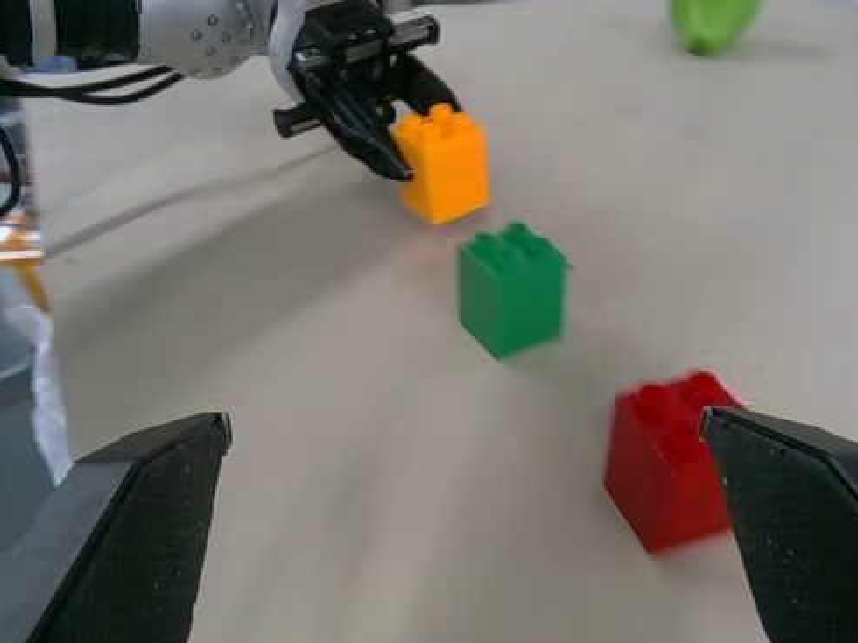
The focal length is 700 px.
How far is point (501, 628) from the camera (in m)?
0.189
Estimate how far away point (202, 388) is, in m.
0.283
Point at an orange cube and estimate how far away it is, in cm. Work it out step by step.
Pixel: (440, 142)
Opposite edges: (434, 108), (452, 220)
Size in pixels = √((452 − 434)² + (220 − 108)²) = 113 px
Actual size ≈ 5.5 cm
Distance = focal length × actual size / size in pixels = 700 × 5.5 / 113 = 34.1 cm
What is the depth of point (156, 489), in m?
0.077
